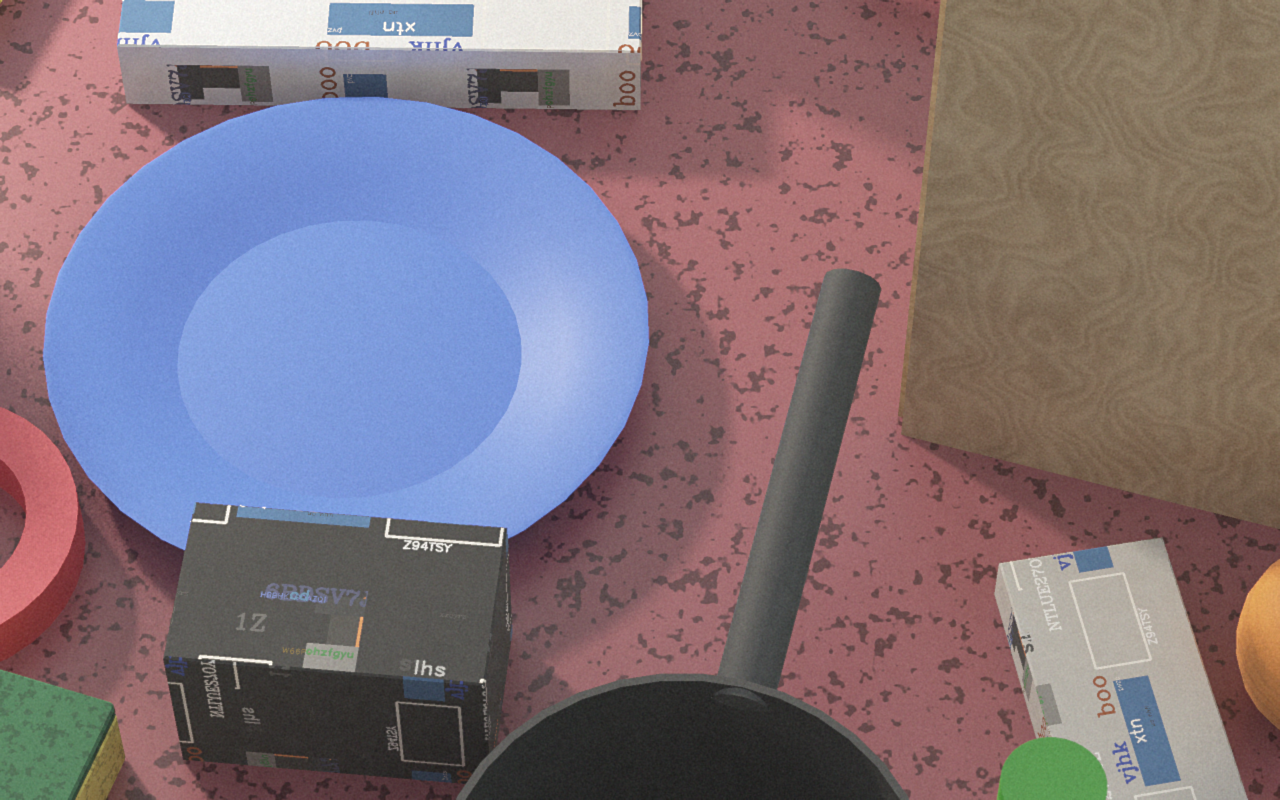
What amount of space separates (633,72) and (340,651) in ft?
1.099

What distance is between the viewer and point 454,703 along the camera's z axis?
131.9cm

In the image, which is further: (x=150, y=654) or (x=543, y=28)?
(x=543, y=28)

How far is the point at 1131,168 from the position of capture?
1.290 metres

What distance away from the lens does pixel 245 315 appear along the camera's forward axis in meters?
1.488

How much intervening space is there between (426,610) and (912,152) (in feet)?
1.126

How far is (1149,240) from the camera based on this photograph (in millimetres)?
1318

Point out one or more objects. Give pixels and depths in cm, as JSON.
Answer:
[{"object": "box", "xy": [339, 642], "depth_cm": 131.6}]

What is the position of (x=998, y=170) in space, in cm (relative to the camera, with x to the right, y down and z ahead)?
(12.8, -8.2, 131.2)

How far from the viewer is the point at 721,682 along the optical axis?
1.282 m

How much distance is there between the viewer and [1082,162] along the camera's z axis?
1295 millimetres

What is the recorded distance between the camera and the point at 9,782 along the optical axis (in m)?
1.323

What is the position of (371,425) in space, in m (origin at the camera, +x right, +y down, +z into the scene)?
(-0.107, 0.010, 1.457)

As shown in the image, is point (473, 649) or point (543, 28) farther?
point (543, 28)

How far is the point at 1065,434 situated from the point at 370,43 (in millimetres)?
338

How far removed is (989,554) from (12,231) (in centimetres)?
42.7

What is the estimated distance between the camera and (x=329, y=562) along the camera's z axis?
1336mm

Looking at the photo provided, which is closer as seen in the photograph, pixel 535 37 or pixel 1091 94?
pixel 1091 94
